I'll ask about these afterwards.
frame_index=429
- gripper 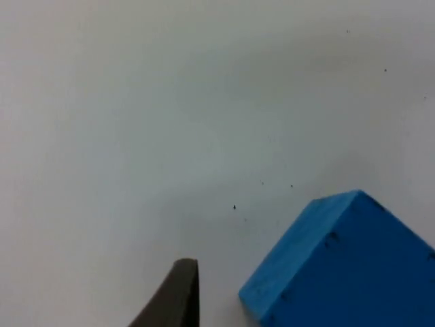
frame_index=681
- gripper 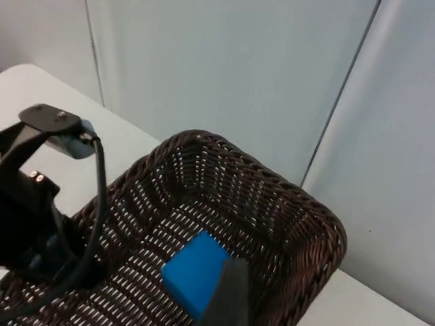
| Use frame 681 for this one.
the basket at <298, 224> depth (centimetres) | 49.2 |
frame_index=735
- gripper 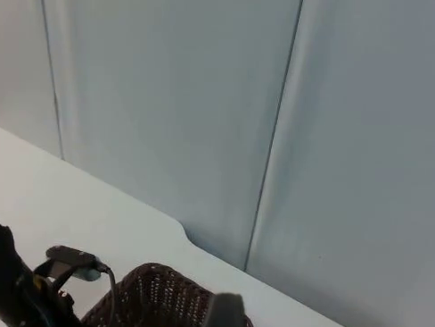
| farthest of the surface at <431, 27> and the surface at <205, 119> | surface at <205, 119> |
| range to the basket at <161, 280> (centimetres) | 77.1 |
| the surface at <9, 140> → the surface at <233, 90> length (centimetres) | 58.6 |
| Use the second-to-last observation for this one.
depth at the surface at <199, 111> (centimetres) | 63.0 |
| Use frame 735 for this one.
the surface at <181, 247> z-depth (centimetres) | 91.1 |
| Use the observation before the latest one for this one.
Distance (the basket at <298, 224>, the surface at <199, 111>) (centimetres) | 24.1 |
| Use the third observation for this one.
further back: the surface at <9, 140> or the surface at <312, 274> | surface at <9, 140> |
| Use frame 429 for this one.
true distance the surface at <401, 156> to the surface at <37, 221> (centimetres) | 15.5 |
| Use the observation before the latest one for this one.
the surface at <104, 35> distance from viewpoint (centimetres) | 65.3 |
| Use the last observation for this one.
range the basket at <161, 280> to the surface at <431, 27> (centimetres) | 47.5 |
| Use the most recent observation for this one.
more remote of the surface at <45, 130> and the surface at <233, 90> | surface at <45, 130> |
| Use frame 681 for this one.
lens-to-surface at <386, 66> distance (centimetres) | 39.8 |
